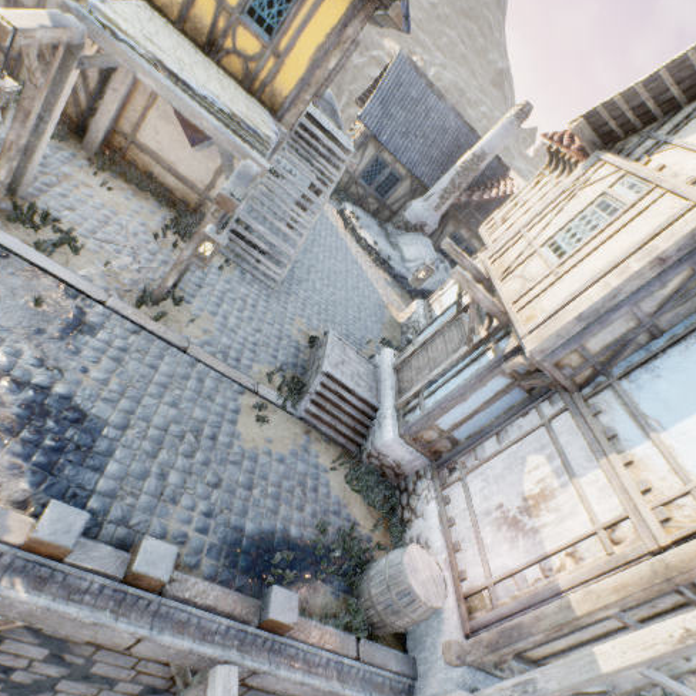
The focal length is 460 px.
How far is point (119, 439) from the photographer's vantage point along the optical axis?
19.6ft

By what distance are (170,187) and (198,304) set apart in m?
3.46

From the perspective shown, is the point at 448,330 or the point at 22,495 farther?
the point at 448,330

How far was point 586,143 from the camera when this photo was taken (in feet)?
30.5

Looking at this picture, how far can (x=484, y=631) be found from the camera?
631 centimetres

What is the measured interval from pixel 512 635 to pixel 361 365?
5891mm

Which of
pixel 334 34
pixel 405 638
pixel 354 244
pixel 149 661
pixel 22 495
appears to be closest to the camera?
pixel 22 495

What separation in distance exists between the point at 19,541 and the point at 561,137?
1482 centimetres

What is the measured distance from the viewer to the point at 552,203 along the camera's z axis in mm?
9261

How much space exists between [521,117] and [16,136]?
18361 mm

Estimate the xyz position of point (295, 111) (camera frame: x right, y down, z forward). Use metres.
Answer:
(-1.09, -4.95, 9.73)

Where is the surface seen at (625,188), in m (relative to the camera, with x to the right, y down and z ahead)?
(4.63, -2.64, 7.59)

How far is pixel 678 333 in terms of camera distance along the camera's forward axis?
21.4 ft

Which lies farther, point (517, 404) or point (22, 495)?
point (517, 404)

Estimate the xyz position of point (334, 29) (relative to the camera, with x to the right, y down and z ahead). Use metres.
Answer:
(-0.25, -6.10, 8.89)

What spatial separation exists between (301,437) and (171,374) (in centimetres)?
258

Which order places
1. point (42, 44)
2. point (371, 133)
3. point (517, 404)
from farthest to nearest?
point (371, 133)
point (517, 404)
point (42, 44)

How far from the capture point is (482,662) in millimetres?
6074

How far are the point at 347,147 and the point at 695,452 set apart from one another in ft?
37.0

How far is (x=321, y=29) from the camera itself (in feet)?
29.2

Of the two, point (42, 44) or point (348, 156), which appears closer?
point (42, 44)

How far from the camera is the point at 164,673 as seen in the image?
5471 mm

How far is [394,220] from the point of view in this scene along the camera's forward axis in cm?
2174
